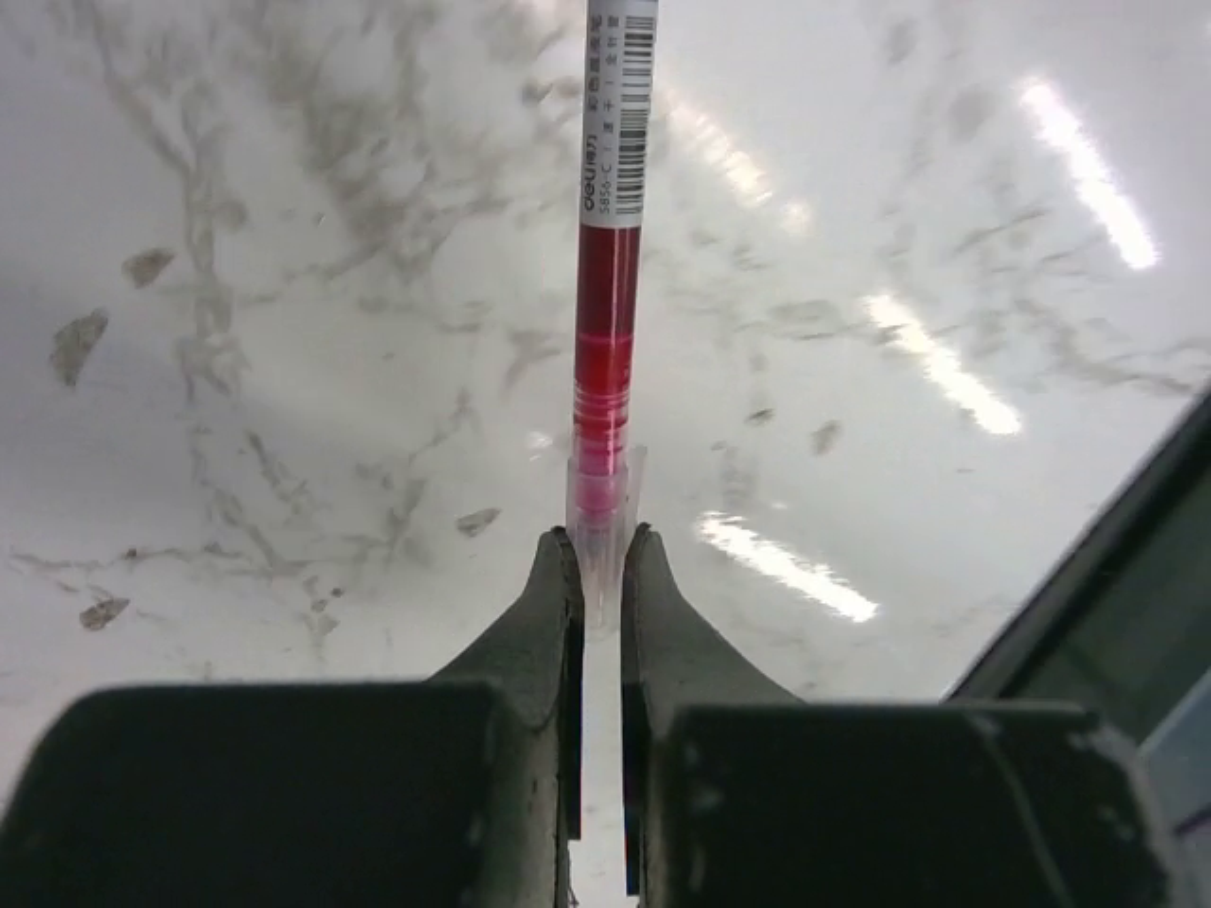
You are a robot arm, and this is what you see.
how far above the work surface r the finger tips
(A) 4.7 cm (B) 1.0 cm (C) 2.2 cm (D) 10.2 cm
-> A
